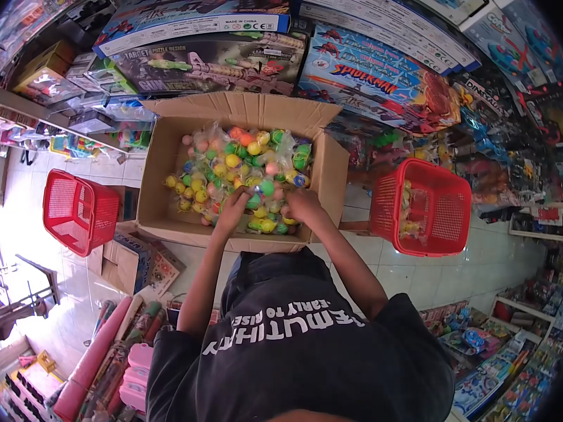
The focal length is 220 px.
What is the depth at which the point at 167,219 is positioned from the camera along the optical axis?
0.669 m

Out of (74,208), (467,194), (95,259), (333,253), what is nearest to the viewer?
(333,253)

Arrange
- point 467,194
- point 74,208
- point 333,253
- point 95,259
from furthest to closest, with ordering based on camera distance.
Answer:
1. point 95,259
2. point 74,208
3. point 467,194
4. point 333,253

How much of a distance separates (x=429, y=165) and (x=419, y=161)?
0.156 ft

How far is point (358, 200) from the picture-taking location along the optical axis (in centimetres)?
153.6

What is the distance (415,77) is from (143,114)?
94.4 cm

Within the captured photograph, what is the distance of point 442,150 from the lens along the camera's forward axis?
77.1cm

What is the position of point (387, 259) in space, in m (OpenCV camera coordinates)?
(0.823, 0.371, 1.506)

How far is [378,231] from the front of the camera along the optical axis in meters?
0.758

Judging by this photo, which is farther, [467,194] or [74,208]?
[74,208]

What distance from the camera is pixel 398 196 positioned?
1.813ft

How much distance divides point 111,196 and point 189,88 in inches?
24.11

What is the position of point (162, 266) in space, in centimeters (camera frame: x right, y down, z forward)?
(-75.9, 35.7, 121.0)

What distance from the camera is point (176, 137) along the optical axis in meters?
0.618

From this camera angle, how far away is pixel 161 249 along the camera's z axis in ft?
4.053

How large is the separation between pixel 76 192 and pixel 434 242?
63.55 inches

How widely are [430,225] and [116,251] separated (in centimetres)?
161.0

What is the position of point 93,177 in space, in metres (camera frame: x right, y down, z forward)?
(-1.534, -0.283, 1.256)

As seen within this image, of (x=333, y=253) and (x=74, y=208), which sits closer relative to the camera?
(x=333, y=253)

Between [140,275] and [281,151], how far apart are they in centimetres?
107.1

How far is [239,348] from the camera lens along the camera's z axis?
217 mm

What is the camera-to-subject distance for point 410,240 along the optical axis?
72.4 cm
